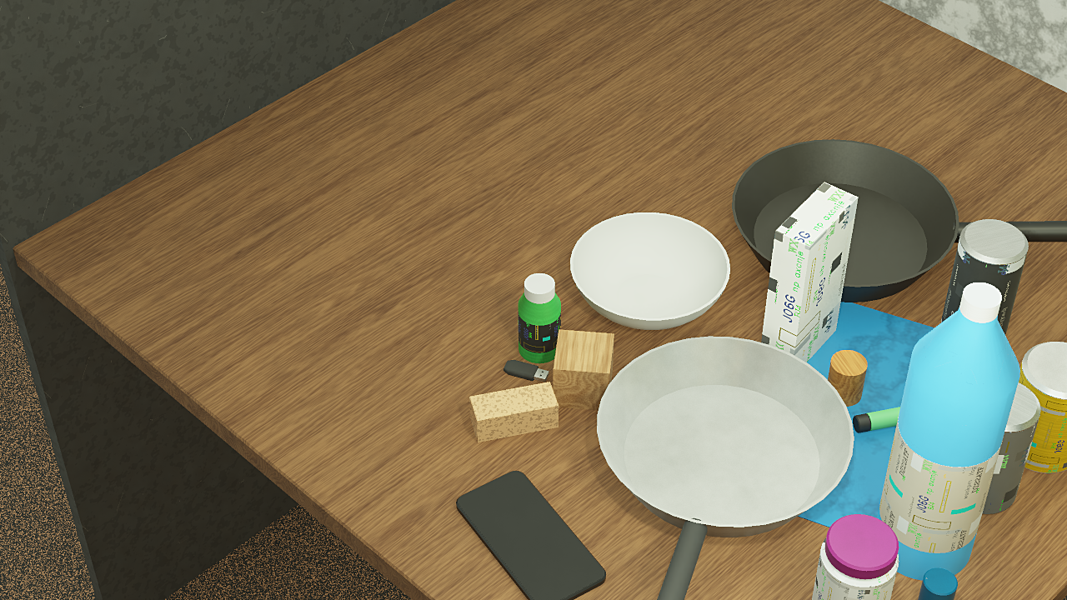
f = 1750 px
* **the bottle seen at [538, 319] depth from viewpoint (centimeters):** 172
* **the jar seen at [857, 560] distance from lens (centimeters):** 141
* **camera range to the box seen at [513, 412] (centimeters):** 167
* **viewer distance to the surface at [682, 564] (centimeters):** 151
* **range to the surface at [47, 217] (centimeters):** 191
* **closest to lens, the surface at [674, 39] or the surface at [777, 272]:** surface at [777, 272]
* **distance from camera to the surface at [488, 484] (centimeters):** 164
